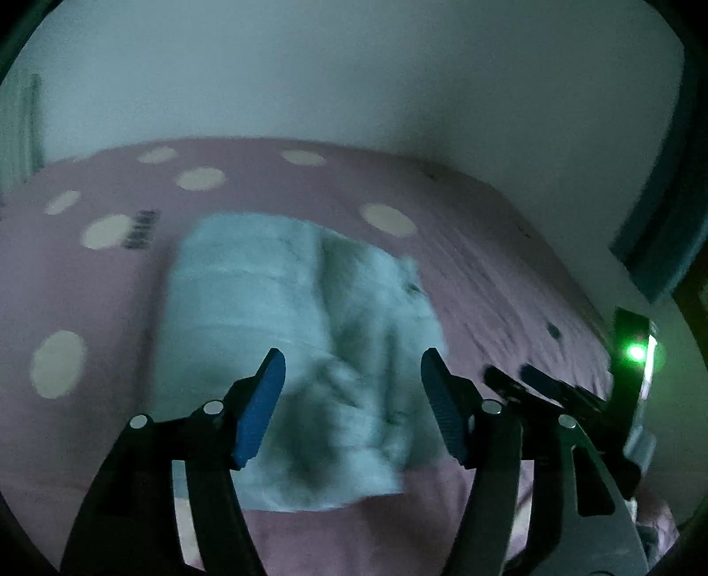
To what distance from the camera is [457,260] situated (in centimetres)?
46.4

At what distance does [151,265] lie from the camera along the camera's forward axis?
285mm

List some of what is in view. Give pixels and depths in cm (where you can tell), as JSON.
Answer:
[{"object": "purple bed cover", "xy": [509, 248], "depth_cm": 57.4}, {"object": "pale blue puffy garment", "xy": [292, 355]}, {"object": "green light", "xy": [637, 353]}]

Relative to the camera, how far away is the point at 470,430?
2.67 inches

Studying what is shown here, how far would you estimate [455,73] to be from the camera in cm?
57.6

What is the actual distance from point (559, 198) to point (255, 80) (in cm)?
96.9

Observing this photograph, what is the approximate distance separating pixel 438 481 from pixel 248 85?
835mm

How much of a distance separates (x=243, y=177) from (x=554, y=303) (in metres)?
0.70

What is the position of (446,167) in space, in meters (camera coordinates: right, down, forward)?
(0.319, -0.434, 0.840)

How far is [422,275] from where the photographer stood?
1.329ft

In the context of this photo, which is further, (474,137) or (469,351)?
(474,137)

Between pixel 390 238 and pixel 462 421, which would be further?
pixel 390 238

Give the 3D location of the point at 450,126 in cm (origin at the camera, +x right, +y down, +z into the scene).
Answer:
(30.7, -53.3, 71.8)

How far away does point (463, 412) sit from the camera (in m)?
0.07

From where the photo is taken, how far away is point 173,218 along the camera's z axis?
350mm

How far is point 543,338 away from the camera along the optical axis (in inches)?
15.08

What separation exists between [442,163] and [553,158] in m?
0.42

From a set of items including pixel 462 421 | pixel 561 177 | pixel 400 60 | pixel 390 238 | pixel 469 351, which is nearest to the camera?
pixel 462 421
